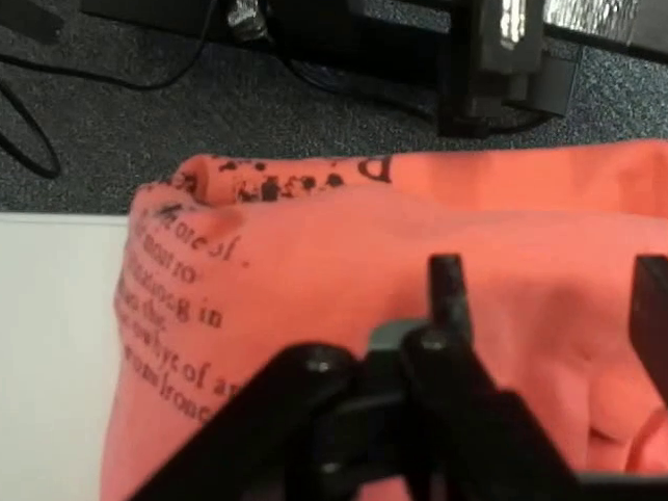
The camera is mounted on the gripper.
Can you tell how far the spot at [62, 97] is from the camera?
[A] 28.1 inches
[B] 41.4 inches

B

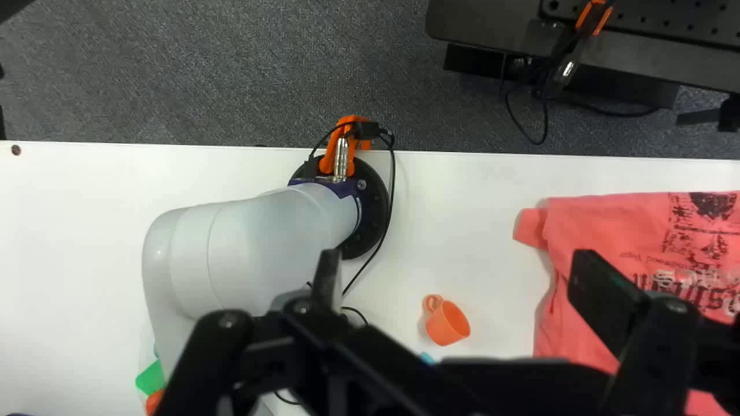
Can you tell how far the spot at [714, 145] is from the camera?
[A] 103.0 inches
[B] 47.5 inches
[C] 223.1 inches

B

